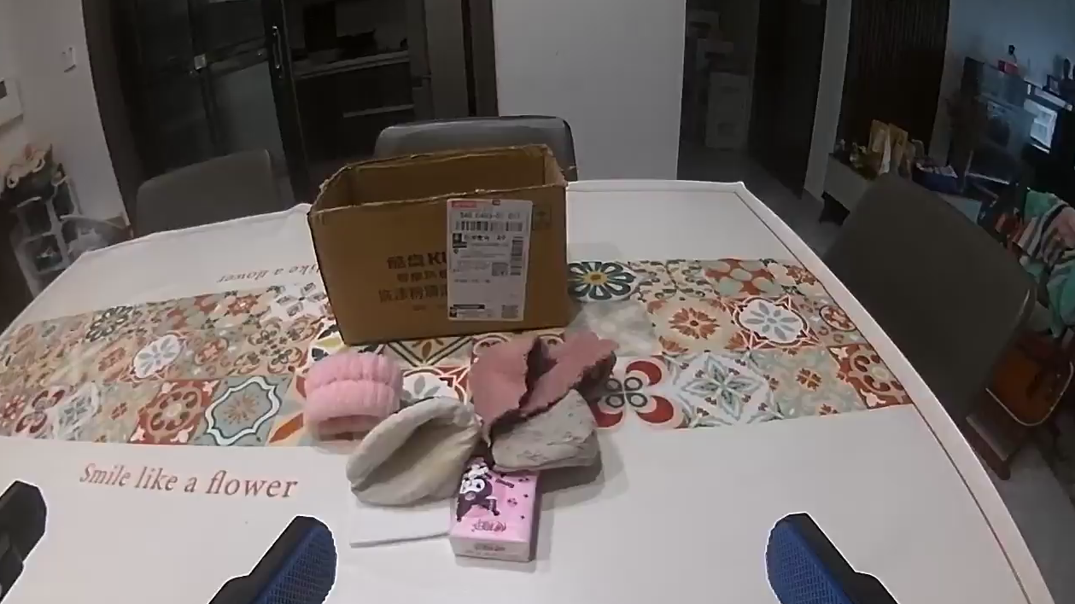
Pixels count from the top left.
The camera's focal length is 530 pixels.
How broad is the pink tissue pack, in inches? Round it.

about 2 in

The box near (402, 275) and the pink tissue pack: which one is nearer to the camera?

the pink tissue pack

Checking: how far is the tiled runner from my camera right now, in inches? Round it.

about 20 in

